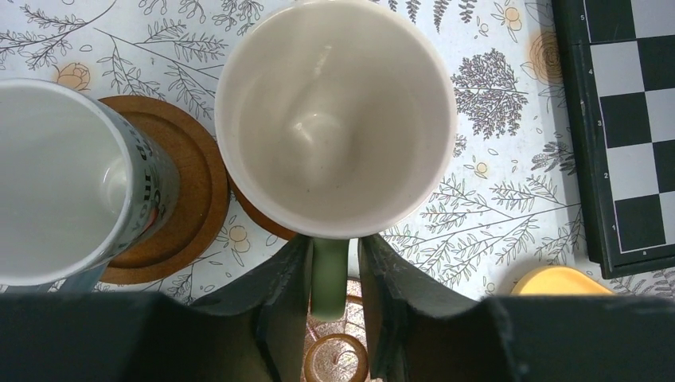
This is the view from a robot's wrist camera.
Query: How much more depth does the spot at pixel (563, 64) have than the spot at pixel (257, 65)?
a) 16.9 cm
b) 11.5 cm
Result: b
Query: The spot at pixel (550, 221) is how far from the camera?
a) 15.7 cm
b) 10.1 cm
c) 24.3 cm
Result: c
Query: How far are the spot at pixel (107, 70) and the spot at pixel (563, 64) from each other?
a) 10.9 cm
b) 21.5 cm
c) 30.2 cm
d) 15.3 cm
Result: c
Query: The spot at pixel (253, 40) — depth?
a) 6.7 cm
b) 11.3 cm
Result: b
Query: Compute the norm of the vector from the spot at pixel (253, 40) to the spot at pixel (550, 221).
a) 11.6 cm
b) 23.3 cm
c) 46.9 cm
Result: b
